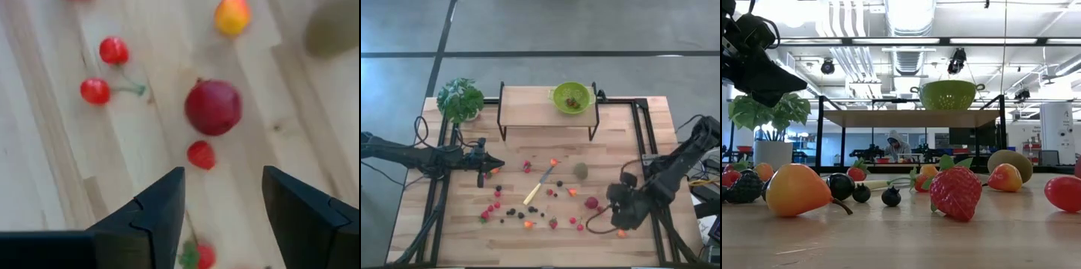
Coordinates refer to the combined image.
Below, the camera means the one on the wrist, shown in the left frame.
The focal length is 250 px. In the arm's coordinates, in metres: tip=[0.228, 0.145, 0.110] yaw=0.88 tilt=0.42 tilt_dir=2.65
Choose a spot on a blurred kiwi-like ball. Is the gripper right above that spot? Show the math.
Blurred kiwi-like ball: pixel (349, 24)
Where the gripper would land: (228, 165)
Gap right in the image ~ 0.094 m
Gap up in the image ~ 0.110 m
Image right, in the arm's axes = (cos(yaw), sin(yaw)) = (cos(0.88), sin(0.88)) = (0.637, 0.771)
Image up, in the arm's axes = (-sin(yaw), cos(yaw)) = (-0.771, 0.637)
Move = gap right * image right + gap up * image up = 0.094 * (0.637, 0.771) + 0.110 * (-0.771, 0.637) = (-0.025, 0.143) m
New position = tip + move = (0.228, 0.145) + (-0.025, 0.143) = (0.203, 0.288) m
Distance to move = sqrt((-0.025)**2 + 0.143**2) = 0.145 m
Lined up (within 0.02 m)? 0.145 >= 0.02, so no
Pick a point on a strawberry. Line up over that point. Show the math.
Strawberry: pixel (198, 258)
Where the gripper would land: (228, 165)
Gap right in the image ~ -0.024 m
Gap up in the image ~ -0.077 m
Image right, in the arm's axes = (cos(yaw), sin(yaw)) = (cos(0.88), sin(0.88)) = (0.637, 0.771)
Image up, in the arm's axes = (-sin(yaw), cos(yaw)) = (-0.771, 0.637)
Move = gap right * image right + gap up * image up = -0.024 * (0.637, 0.771) + (-0.077) * (-0.771, 0.637) = (0.044, -0.068) m
New position = tip + move = (0.228, 0.145) + (0.044, -0.068) = (0.272, 0.077) m
Distance to move = sqrt(0.044**2 + (-0.068)**2) = 0.081 m
Already lined up (within 0.02 m)? 0.081 >= 0.02, so no
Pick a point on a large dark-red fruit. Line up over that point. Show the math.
Large dark-red fruit: pixel (213, 107)
Where the gripper would land: (228, 165)
Gap right in the image ~ -0.011 m
Gap up in the image ~ 0.047 m
Image right, in the arm's axes = (cos(yaw), sin(yaw)) = (cos(0.88), sin(0.88)) = (0.637, 0.771)
Image up, in the arm's axes = (-sin(yaw), cos(yaw)) = (-0.771, 0.637)
Move = gap right * image right + gap up * image up = -0.011 * (0.637, 0.771) + 0.047 * (-0.771, 0.637) = (-0.043, 0.021) m
New position = tip + move = (0.228, 0.145) + (-0.043, 0.021) = (0.185, 0.166) m
Distance to move = sqrt((-0.043)**2 + 0.021**2) = 0.048 m
Already lined up (within 0.02 m)? 0.048 >= 0.02, so no
